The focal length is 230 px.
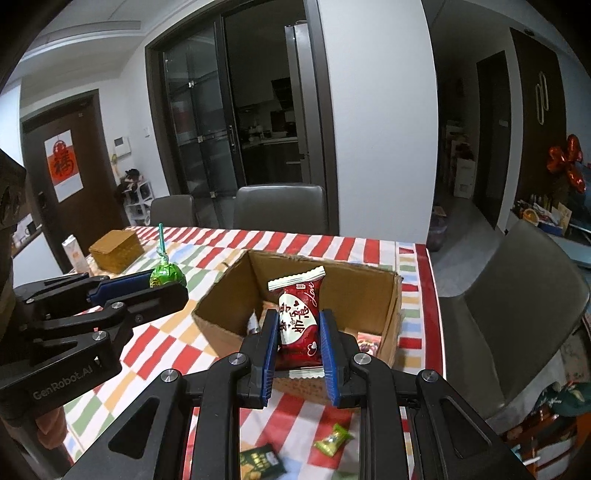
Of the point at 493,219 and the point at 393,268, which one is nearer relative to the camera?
the point at 393,268

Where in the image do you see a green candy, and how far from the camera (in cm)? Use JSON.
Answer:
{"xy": [332, 439], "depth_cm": 21.7}

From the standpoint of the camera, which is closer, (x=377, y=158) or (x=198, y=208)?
(x=377, y=158)

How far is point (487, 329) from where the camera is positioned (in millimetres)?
507

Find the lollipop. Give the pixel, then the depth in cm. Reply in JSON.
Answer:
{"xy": [167, 276], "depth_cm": 12.8}

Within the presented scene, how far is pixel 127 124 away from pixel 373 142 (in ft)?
7.67

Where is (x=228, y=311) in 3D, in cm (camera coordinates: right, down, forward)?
(-10.4, 8.4, 32.1)

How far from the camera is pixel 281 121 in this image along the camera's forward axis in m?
3.31

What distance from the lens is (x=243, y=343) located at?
0.09 metres

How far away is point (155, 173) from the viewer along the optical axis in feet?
5.87

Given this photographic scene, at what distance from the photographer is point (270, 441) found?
23.1 centimetres

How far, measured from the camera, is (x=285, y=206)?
0.80m

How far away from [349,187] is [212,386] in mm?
1377

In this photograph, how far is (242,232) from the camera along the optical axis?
0.75 m

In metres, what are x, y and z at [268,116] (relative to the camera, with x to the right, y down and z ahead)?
(-0.506, -2.316, 3.311)

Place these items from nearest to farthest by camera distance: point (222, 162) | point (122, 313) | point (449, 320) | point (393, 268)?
point (122, 313) < point (393, 268) < point (449, 320) < point (222, 162)

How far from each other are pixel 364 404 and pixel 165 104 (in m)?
2.29

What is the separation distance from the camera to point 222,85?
1.23 meters

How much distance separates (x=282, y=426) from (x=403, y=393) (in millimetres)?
275
